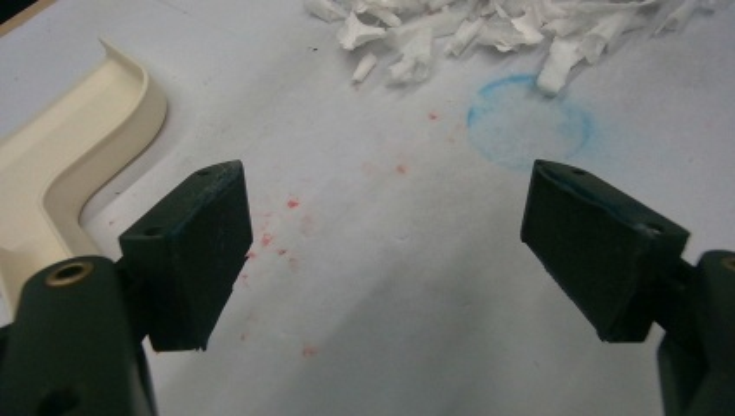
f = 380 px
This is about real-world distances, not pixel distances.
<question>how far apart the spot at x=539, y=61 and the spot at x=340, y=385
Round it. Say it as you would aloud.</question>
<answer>Fifteen centimetres</answer>
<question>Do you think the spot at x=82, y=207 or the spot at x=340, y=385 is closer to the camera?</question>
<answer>The spot at x=340, y=385</answer>
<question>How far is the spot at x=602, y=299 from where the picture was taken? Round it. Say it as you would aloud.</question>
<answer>Seven centimetres</answer>
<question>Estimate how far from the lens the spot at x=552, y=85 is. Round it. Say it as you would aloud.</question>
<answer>Fifteen centimetres</answer>
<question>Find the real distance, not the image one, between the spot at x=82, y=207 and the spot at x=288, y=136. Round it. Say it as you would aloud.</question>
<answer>Ten centimetres</answer>
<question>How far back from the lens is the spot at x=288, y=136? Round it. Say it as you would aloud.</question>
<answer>Seventeen centimetres</answer>
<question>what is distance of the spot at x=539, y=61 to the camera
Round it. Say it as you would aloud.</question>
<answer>Sixteen centimetres</answer>
